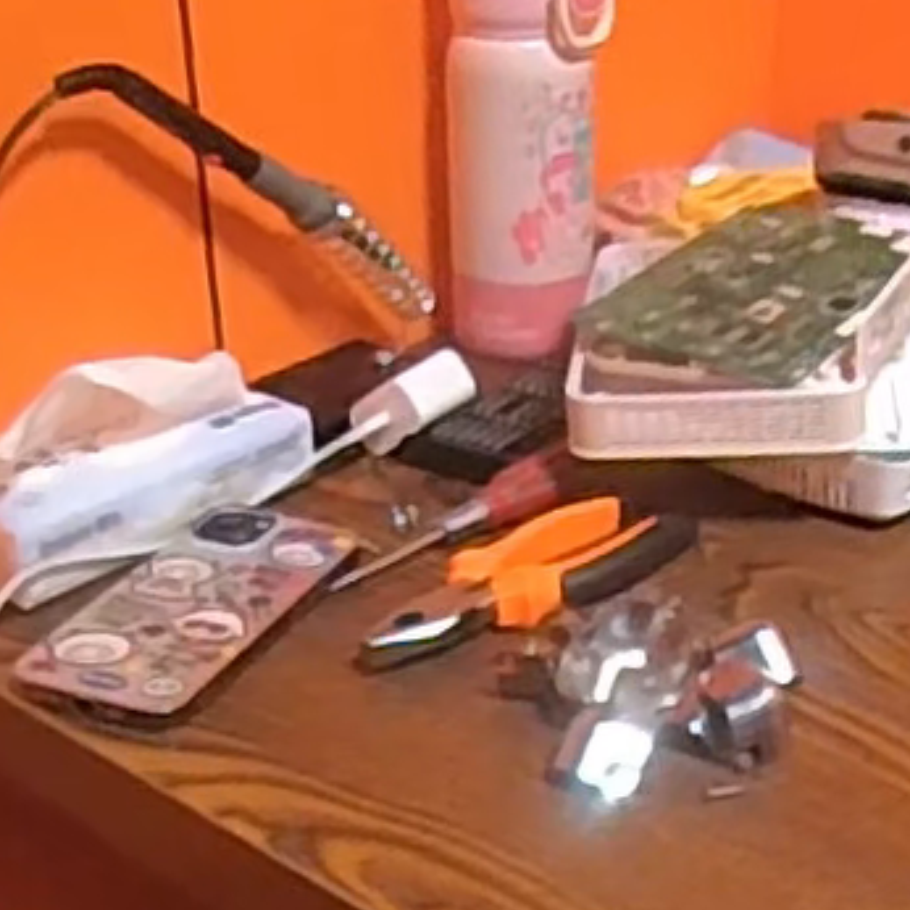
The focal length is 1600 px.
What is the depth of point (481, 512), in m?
0.660
